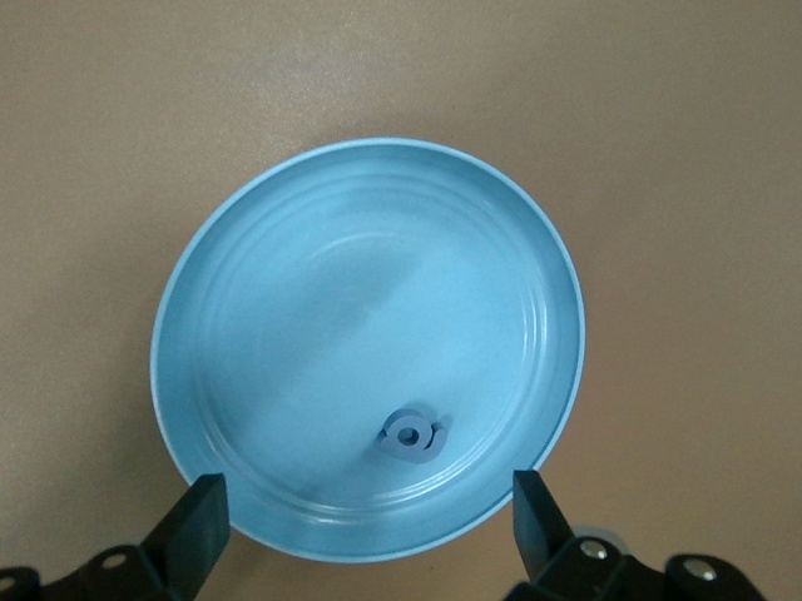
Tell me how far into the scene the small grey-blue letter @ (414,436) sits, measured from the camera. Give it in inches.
It's about 9.6 in away.
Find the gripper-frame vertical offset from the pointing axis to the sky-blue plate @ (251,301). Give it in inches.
Estimate: 2.1 in up.
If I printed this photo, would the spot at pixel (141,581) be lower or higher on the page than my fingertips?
The spot at pixel (141,581) is lower in the photo.
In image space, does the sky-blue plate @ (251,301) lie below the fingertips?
No.
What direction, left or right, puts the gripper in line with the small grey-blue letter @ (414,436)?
Looks like right.
